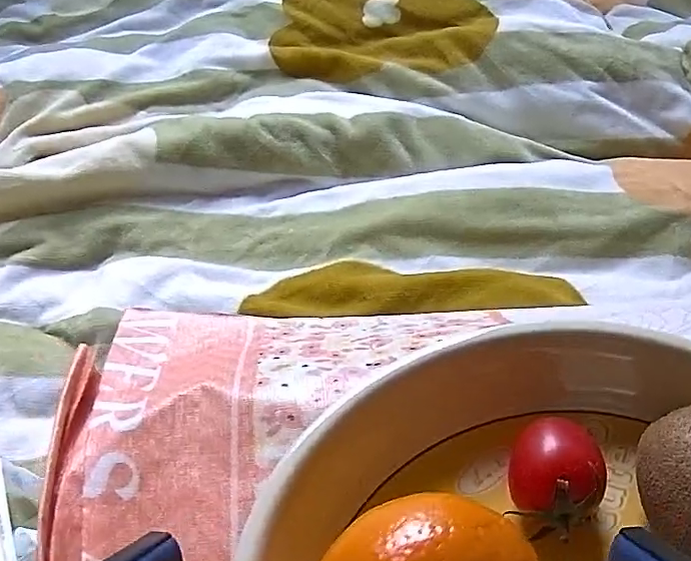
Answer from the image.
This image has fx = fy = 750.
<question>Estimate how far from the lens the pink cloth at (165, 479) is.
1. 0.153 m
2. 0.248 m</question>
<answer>2.</answer>
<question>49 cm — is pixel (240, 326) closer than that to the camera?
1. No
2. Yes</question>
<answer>2.</answer>
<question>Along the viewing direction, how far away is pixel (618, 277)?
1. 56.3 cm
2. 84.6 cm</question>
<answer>1.</answer>
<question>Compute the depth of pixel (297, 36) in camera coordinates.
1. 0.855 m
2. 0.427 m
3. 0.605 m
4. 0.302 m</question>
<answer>1.</answer>
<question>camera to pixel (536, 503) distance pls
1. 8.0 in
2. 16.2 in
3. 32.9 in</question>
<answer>1.</answer>
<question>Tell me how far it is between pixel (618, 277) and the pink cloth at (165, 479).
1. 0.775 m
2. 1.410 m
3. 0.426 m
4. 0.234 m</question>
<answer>3.</answer>
